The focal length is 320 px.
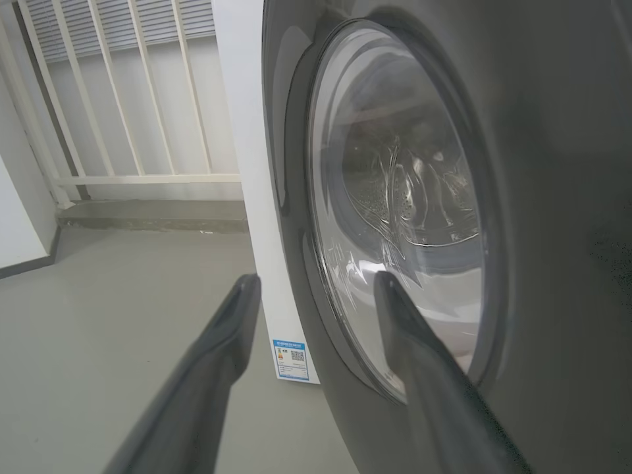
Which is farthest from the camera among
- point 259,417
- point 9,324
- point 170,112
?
point 170,112

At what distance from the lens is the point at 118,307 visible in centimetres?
99.0

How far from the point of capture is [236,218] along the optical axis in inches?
54.21

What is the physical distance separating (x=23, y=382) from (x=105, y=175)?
1105 mm

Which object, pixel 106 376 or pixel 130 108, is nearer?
pixel 106 376

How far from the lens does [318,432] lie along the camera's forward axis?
587mm

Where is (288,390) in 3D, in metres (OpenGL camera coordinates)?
(-0.057, -0.321, -0.675)

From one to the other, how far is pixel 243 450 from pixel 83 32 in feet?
5.274

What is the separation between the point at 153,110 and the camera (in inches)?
52.91

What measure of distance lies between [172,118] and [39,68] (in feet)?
2.173

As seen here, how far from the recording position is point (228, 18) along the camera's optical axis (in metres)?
0.392

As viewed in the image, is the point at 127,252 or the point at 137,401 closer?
the point at 137,401

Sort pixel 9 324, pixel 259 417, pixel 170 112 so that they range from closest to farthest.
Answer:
pixel 259 417
pixel 9 324
pixel 170 112

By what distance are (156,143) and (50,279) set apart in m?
0.684

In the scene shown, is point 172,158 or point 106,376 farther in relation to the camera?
point 172,158

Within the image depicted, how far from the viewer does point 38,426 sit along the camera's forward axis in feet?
2.108

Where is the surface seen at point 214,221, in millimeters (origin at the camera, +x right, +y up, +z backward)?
(-442, 65, -1399)

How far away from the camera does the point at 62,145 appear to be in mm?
1530

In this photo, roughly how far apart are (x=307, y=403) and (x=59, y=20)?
1.690 meters

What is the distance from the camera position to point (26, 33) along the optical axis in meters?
1.281

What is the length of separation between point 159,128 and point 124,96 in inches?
7.77

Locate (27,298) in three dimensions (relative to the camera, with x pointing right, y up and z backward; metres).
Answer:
(-1.004, -0.215, -1.087)

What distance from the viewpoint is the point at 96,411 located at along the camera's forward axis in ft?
2.180
